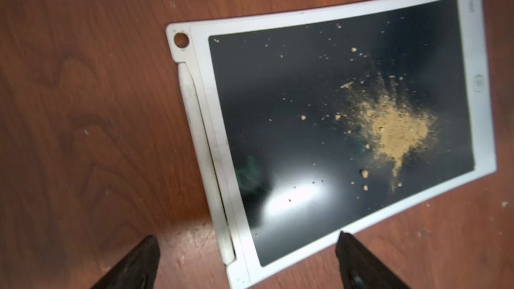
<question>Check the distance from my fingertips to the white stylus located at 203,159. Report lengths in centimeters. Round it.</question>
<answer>5</answer>
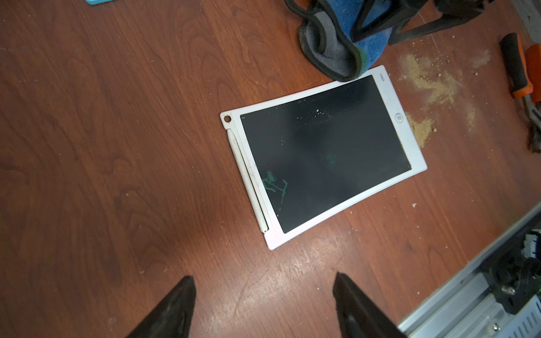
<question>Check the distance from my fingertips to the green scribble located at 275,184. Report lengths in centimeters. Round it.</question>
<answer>14</answer>
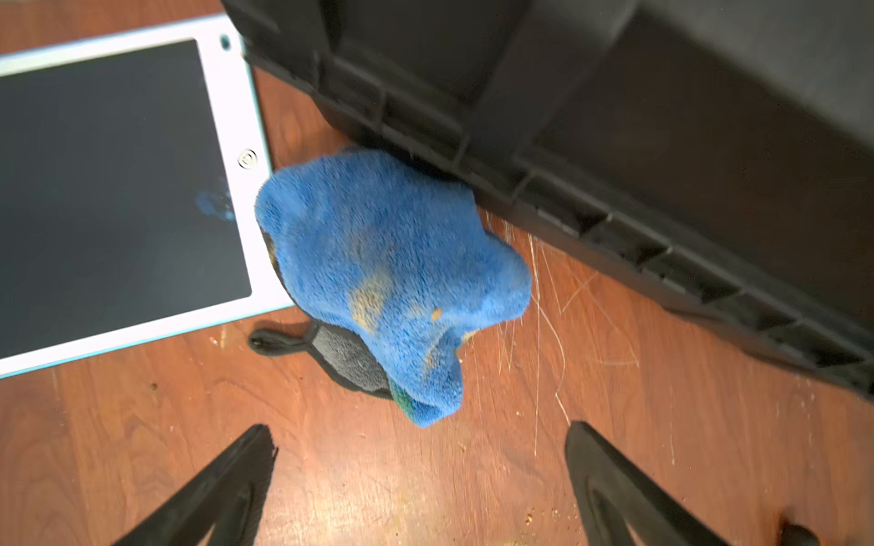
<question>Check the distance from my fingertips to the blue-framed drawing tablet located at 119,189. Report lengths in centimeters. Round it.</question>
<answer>25</answer>
